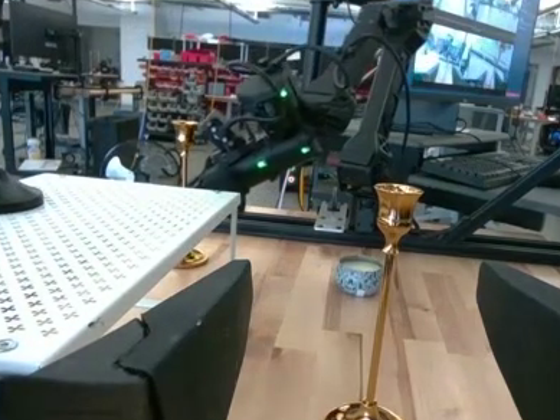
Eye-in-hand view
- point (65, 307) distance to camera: 0.241 metres
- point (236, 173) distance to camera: 0.547 metres
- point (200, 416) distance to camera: 0.077 metres
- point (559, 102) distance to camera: 3.716 metres
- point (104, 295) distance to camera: 0.255 metres
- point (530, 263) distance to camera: 0.757 metres
